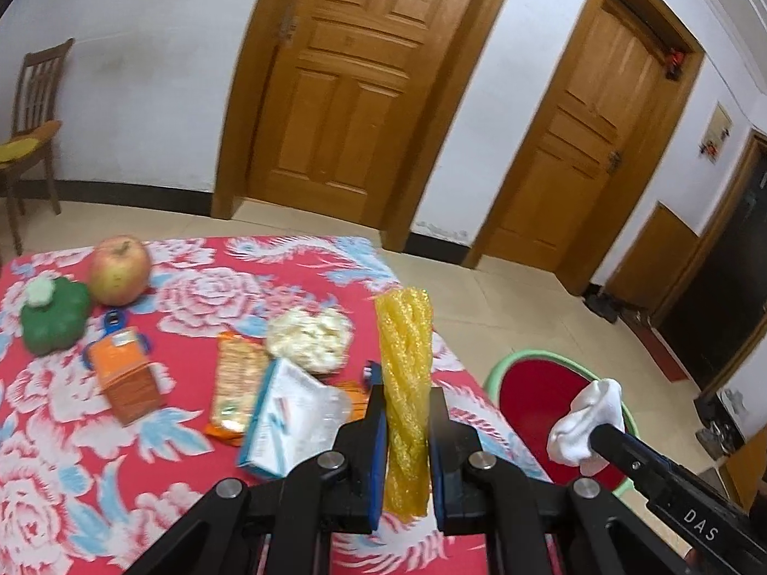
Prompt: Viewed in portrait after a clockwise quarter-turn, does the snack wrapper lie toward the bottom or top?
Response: Top.

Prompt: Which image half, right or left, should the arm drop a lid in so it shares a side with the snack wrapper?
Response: Left.

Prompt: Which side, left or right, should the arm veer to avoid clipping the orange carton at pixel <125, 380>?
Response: Right.

